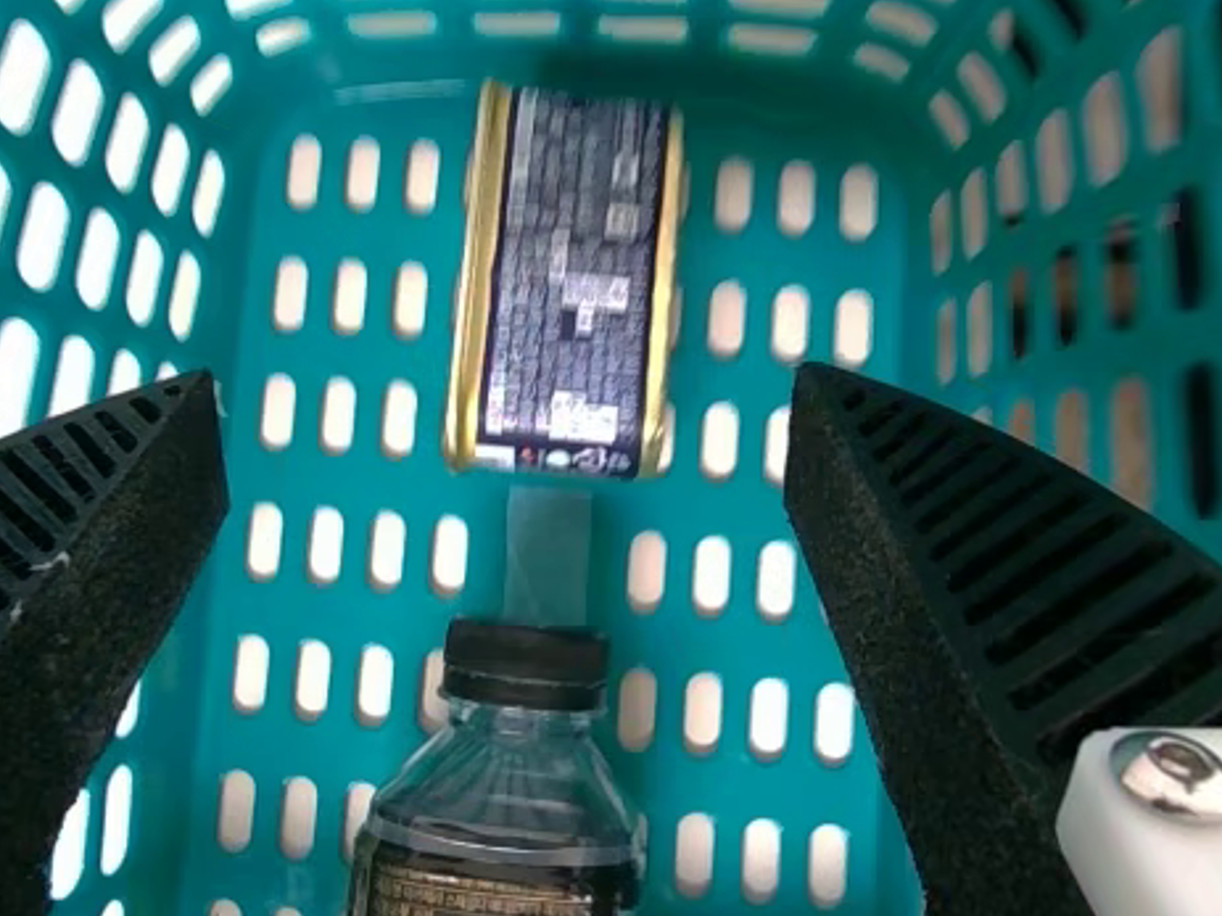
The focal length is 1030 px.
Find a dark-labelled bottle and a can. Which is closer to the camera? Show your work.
Dark-labelled bottle: at (486, 904), depth ≈ 21.2 cm
Can: at (571, 286), depth ≈ 24.5 cm
Compare the depths: 21.2 < 24.5
Closer to the camera: dark-labelled bottle
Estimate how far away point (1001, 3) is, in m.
0.231
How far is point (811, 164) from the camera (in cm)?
30.0
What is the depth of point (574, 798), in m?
0.229
